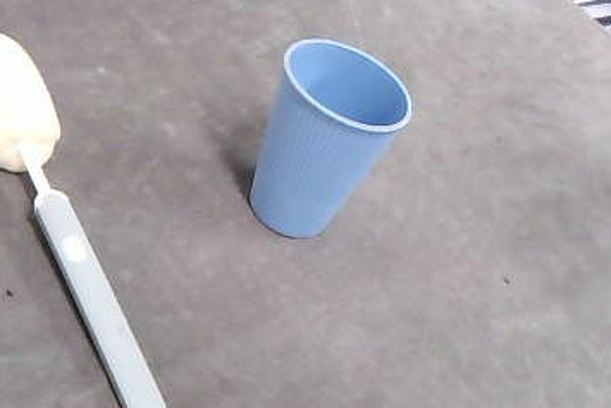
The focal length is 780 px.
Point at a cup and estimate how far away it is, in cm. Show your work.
Location: (338, 154)
Edge pixels: (308, 236), (357, 49)
Span in the image = √((357 − 308)² + (236 − 49)²) = 193 px
Real span ≈ 12.2 cm
Distance from the camera = focal length × real span / span in the image = 780 × 12.2 / 193 = 49.3 cm
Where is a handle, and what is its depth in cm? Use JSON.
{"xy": [123, 360], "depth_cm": 39.3}
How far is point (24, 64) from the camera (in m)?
0.459
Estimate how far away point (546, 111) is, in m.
0.781
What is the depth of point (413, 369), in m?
0.488
